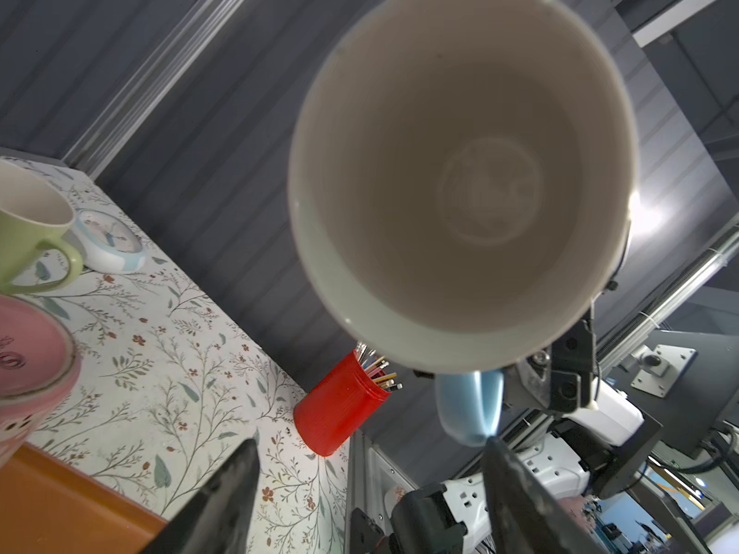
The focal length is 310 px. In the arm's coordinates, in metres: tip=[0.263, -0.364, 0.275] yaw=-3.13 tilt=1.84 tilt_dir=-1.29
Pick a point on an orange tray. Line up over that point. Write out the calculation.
Orange tray: pixel (42, 508)
Spot straight below the gripper: (367, 457)
Gap right in the image ≈ -0.092 m
Gap up in the image ≈ 0.124 m, after correcting for the viewing angle (in raw pixels, the point is below the landing spot)
Image right, in the arm's axes = (cos(yaw), sin(yaw)) = (cos(-3.13), sin(-3.13)) = (-1.000, -0.012)
Image up, in the arm's axes = (-sin(yaw), cos(yaw)) = (0.012, -1.000)
Move = gap right × image right + gap up × image up = -0.092 × (-1.000, -0.012) + 0.124 × (0.012, -1.000) = (0.093, -0.123) m
Goal = tip + move = (0.263, -0.364) + (0.093, -0.123) = (0.356, -0.487) m
Length of the move = √(0.093² + (-0.123)²) = 0.154 m
Lined up before moving (within 0.02 m)? 0.154 ≥ 0.02, so no
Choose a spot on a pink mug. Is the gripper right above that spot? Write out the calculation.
Pink mug: pixel (2, 352)
Spot straight below the gripper: (367, 457)
Gap right in the image ≈ -0.151 m
Gap up in the image ≈ 0.081 m
Image right, in the arm's axes = (cos(yaw), sin(yaw)) = (cos(-3.13), sin(-3.13)) = (-1.000, -0.012)
Image up, in the arm's axes = (-sin(yaw), cos(yaw)) = (0.012, -1.000)
Move = gap right × image right + gap up × image up = -0.151 × (-1.000, -0.012) + 0.081 × (0.012, -1.000) = (0.152, -0.079) m
Goal = tip + move = (0.263, -0.364) + (0.152, -0.079) = (0.415, -0.443) m
Length of the move = √(0.152² + (-0.079)²) = 0.171 m
Lined up (within 0.02 m)? 0.171 ≥ 0.02, so no
